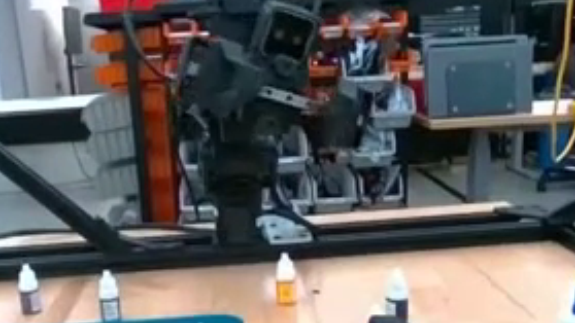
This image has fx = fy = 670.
The distance from the camera to pixel (192, 258) is 77 centimeters.
From the camera's viewpoint, the closer of pixel (248, 266) and pixel (46, 149) is pixel (248, 266).
Seen from the camera, pixel (141, 89) lies at a depth of 246 centimeters.
From the lens, pixel (219, 97) is about 56 centimeters away.
